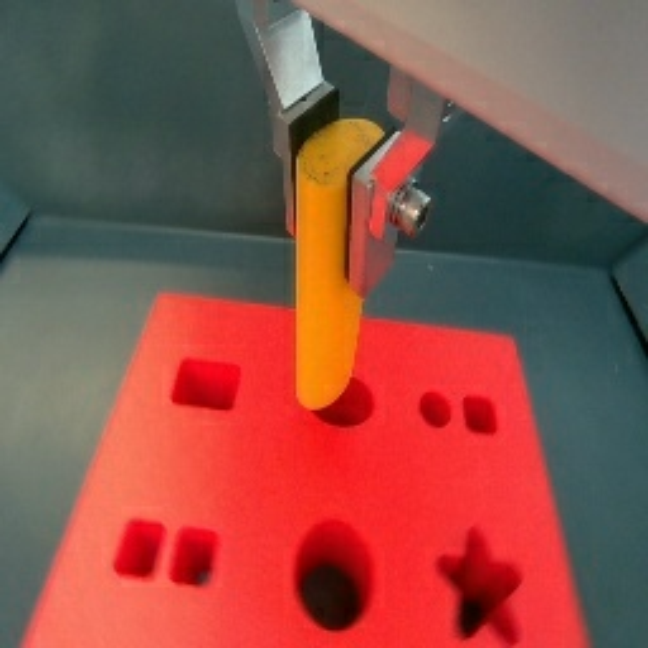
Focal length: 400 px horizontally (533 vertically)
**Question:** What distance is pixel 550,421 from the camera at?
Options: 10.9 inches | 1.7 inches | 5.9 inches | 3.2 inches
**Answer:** 10.9 inches

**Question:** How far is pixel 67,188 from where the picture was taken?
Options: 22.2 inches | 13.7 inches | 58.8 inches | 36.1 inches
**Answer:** 13.7 inches

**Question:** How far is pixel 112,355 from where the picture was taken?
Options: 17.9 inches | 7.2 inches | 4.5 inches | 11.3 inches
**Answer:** 11.3 inches

